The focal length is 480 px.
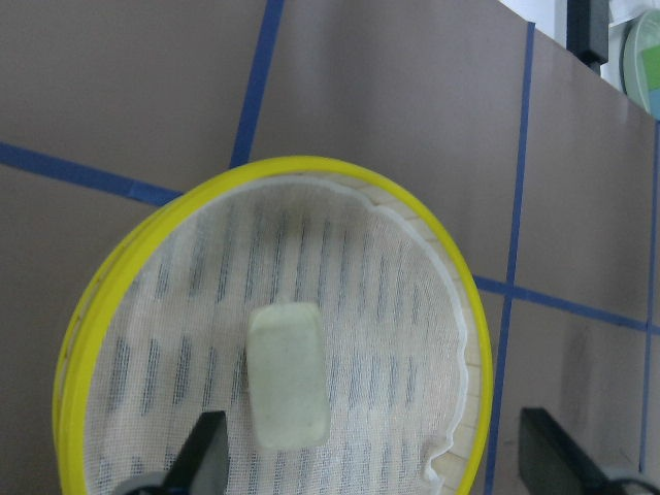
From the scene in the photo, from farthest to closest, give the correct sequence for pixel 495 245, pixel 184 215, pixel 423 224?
pixel 495 245 > pixel 423 224 > pixel 184 215

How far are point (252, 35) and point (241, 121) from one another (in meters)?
0.051

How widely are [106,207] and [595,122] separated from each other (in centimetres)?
45.1

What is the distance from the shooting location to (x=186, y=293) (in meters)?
0.219

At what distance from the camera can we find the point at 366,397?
0.894ft

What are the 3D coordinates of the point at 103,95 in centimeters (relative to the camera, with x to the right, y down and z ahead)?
(-11.1, -7.3, 23.0)

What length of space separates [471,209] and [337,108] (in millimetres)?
135

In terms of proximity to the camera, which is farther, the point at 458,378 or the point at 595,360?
the point at 595,360

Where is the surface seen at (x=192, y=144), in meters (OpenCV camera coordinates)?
(-0.075, -0.054, 0.252)

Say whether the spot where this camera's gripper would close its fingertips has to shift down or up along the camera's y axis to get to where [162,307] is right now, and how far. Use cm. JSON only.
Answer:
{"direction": "up", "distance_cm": 3.1}

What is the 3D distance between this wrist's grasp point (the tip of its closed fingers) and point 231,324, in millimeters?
97

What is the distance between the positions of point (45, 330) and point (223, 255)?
0.084 metres

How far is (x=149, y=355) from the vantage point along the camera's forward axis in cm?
21.0

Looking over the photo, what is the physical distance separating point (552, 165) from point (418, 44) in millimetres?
173

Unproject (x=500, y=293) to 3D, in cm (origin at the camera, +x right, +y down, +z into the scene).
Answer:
(13.2, 3.7, 38.0)

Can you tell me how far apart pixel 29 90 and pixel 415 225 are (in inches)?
7.81

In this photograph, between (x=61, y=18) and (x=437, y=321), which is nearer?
(x=61, y=18)

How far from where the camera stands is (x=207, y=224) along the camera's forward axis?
0.724 ft

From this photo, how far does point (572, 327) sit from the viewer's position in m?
0.431

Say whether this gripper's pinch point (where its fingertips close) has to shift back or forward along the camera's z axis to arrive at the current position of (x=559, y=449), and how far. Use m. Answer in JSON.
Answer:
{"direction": "back", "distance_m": 0.040}

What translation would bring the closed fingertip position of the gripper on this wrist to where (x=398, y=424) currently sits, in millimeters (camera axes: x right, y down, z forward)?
(26, 47, 122)

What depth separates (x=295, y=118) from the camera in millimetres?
286

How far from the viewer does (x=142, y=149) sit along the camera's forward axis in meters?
0.238

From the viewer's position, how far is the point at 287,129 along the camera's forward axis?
28.3cm

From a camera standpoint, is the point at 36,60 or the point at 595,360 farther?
the point at 595,360

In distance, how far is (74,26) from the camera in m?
0.225

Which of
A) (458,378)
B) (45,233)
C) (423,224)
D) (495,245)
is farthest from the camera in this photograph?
(495,245)
